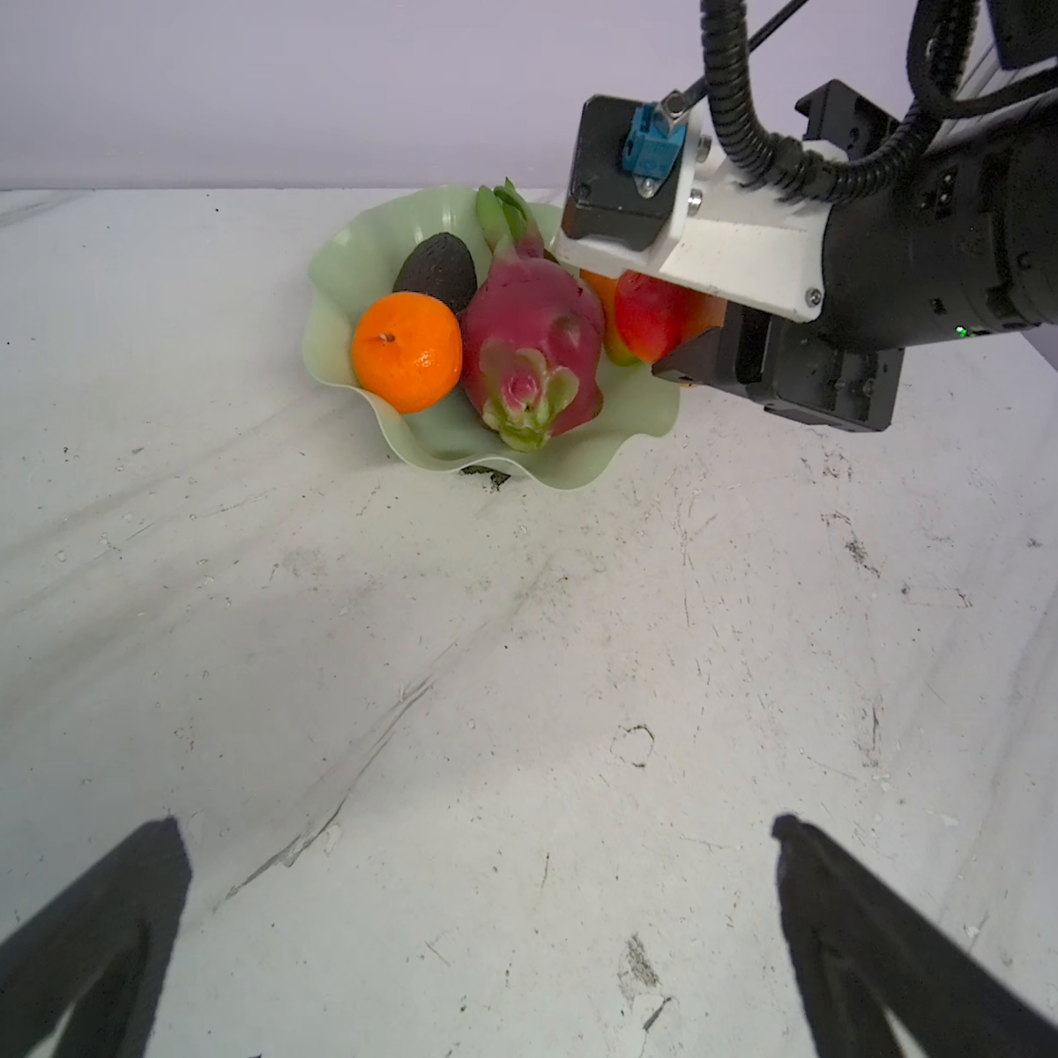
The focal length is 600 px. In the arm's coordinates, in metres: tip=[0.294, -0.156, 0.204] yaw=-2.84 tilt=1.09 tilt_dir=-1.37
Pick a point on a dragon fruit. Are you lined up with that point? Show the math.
Dragon fruit: pixel (531, 317)
Where the gripper would land, going straight down: (397, 930)
Gap right in the image ≈ 0.044 m
Gap up in the image ≈ 0.248 m
Image right, in the arm's axes = (cos(yaw), sin(yaw)) = (cos(-2.84), sin(-2.84)) = (-0.955, -0.297)
Image up, in the arm's axes = (-sin(yaw), cos(yaw)) = (0.297, -0.955)
Move = gap right × image right + gap up × image up = 0.044 × (-0.955, -0.297) + 0.248 × (0.297, -0.955) = (0.032, -0.250) m
New position = tip + move = (0.294, -0.156) + (0.032, -0.250) = (0.326, -0.406) m
Length of the move = √(0.032² + (-0.250)²) = 0.252 m
Lined up (within 0.02 m)? 0.252 ≥ 0.02, so no
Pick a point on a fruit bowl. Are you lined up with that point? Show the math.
Fruit bowl: pixel (643, 394)
Where the gripper would land, going straight down: (397, 930)
Gap right in the image ≈ 0.127 m
Gap up in the image ≈ 0.256 m
Image right, in the arm's axes = (cos(yaw), sin(yaw)) = (cos(-2.84), sin(-2.84)) = (-0.955, -0.297)
Image up, in the arm's axes = (-sin(yaw), cos(yaw)) = (0.297, -0.955)
Move = gap right × image right + gap up × image up = 0.127 × (-0.955, -0.297) + 0.256 × (0.297, -0.955) = (-0.045, -0.282) m
New position = tip + move = (0.294, -0.156) + (-0.045, -0.282) = (0.249, -0.438) m
Length of the move = √((-0.045)² + (-0.282)²) = 0.286 m
Lined up (within 0.02 m)? 0.286 ≥ 0.02, so no
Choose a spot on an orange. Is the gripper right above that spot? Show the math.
Orange: pixel (407, 343)
Where the gripper would land, going straight down: (397, 930)
Gap right in the image ≈ -0.018 m
Gap up in the image ≈ 0.231 m
Image right, in the arm's axes = (cos(yaw), sin(yaw)) = (cos(-2.84), sin(-2.84)) = (-0.955, -0.297)
Image up, in the arm's axes = (-sin(yaw), cos(yaw)) = (0.297, -0.955)
Move = gap right × image right + gap up × image up = -0.018 × (-0.955, -0.297) + 0.231 × (0.297, -0.955) = (0.086, -0.215) m
New position = tip + move = (0.294, -0.156) + (0.086, -0.215) = (0.380, -0.371) m
Length of the move = √(0.086² + (-0.215)²) = 0.232 m
Lined up (within 0.02 m)? 0.232 ≥ 0.02, so no
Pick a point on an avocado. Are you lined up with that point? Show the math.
Avocado: pixel (437, 273)
Where the gripper would land, going straight down: (397, 930)
Gap right in the image ≈ -0.005 m (measured parallel to the ground, though from here the point appears right of the landing spot)
Gap up in the image ≈ 0.308 m
Image right, in the arm's axes = (cos(yaw), sin(yaw)) = (cos(-2.84), sin(-2.84)) = (-0.955, -0.297)
Image up, in the arm's axes = (-sin(yaw), cos(yaw)) = (0.297, -0.955)
Move = gap right × image right + gap up × image up = -0.005 × (-0.955, -0.297) + 0.308 × (0.297, -0.955) = (0.096, -0.293) m
New position = tip + move = (0.294, -0.156) + (0.096, -0.293) = (0.390, -0.449) m
Length of the move = √(0.096² + (-0.293)²) = 0.308 m
Lined up (within 0.02 m)? 0.308 ≥ 0.02, so no
